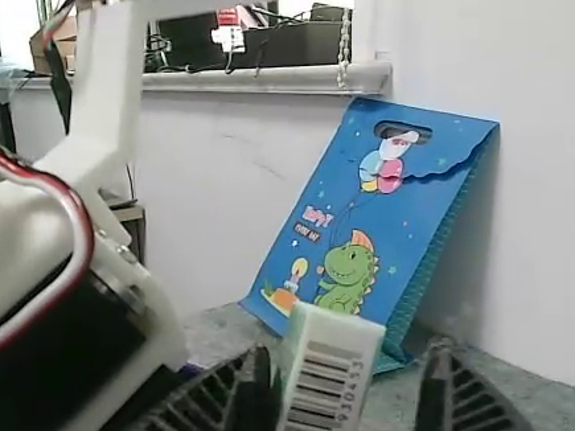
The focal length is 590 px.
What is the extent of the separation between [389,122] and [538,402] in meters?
0.30

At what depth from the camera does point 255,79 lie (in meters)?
0.84

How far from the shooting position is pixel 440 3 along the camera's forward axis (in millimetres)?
569

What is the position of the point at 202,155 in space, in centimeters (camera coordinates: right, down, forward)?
(-13.9, -9.9, 100.1)

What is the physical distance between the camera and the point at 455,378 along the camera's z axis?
10.2 cm

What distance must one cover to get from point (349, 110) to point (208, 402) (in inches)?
23.38

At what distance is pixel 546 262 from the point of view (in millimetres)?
502

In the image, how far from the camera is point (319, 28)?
2.538 feet

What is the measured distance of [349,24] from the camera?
2.204 ft

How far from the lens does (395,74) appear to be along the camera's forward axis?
2.044 feet

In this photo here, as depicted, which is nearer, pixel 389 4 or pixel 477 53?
pixel 477 53

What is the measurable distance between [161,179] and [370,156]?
0.62m

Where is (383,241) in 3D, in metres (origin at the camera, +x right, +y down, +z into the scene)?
(0.089, 0.024, 0.547)

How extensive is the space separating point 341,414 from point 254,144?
773 millimetres

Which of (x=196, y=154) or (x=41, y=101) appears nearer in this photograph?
(x=196, y=154)

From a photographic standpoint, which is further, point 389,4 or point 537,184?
point 389,4

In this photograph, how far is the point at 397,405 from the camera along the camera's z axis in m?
0.48

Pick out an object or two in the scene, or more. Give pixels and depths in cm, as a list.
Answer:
- cartoon dinosaur [370, 251]: 55.3 cm
